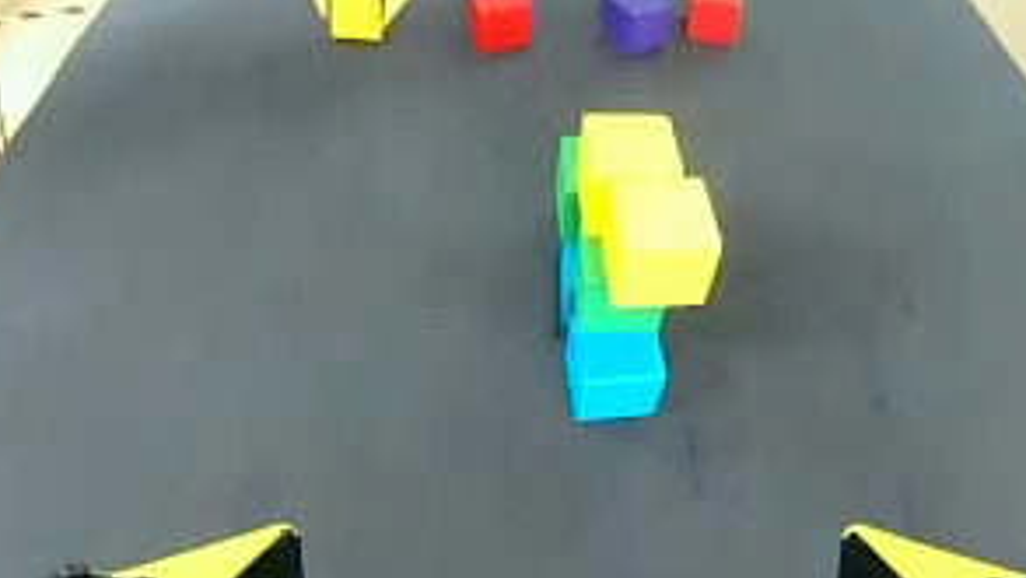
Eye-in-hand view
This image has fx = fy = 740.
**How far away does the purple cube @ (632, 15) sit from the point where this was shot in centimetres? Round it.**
40 cm

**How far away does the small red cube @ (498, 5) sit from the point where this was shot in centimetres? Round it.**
40 cm

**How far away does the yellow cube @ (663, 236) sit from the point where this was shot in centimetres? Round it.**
22 cm

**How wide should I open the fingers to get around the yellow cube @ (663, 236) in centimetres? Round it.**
3 cm

